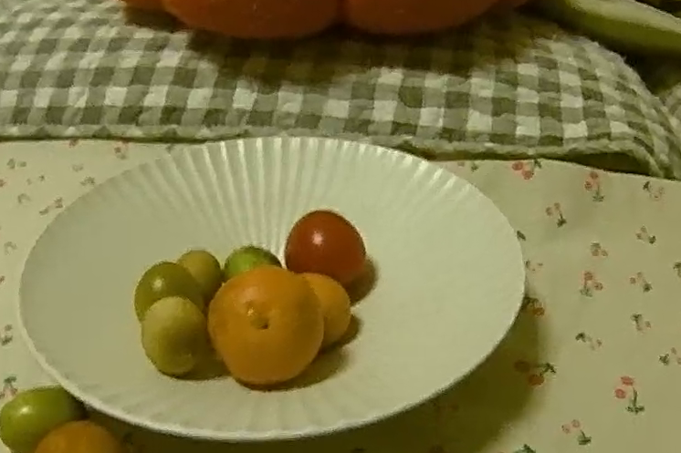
Is the pale round fruit located at 171,331 thinner than 2 inches across?
[a] No [b] Yes
Answer:
b
What horizontal direction, left or right, takes the white ribbed plate located at 445,298 to the pale round fruit located at 171,331 in this picture?
[a] right [b] left
Answer:
b
Which 3D move takes the red tomato located at 323,244 to the pale round fruit located at 171,331, stated as camera left/right, up/down and forward/back distances?
[a] right 2.3 inches, up 1.4 inches, back 2.0 inches [b] left 2.3 inches, up 1.4 inches, back 2.0 inches [c] left 2.3 inches, down 1.4 inches, back 2.0 inches [d] right 2.3 inches, down 1.4 inches, back 2.0 inches
Answer:
c
